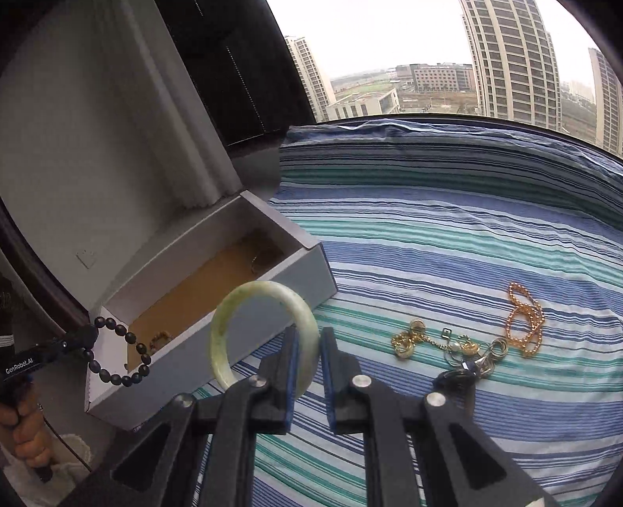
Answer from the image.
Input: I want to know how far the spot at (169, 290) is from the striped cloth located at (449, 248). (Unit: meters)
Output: approximately 0.615 m
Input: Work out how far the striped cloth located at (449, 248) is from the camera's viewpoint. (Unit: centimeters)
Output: approximately 35.9 cm
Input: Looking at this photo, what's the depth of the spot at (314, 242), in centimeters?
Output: approximately 31.0 cm
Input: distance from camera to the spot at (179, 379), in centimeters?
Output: approximately 27.8 cm
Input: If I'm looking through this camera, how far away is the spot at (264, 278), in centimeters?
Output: approximately 29.2 cm
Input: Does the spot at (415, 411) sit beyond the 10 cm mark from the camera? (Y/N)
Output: N
